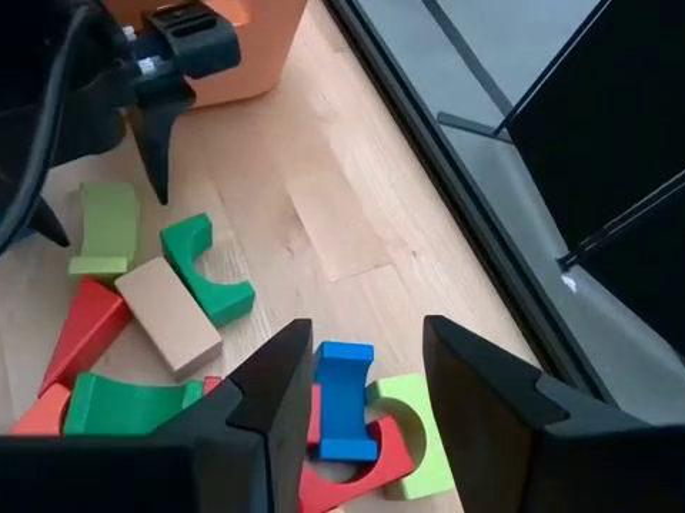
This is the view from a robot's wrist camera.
<question>In photo terms, if a rope tied to the red block at (99, 315) is pulled leftwards, does the red block at (99, 315) move toward the centre or away from the centre?
A. away from the centre B. toward the centre</question>
<answer>A</answer>
<question>To keep the blue block at (343, 358) from colliding with the red block at (99, 315), which sideways direction in the image should it not be moved, left or right?
A. left B. right</question>
<answer>A</answer>
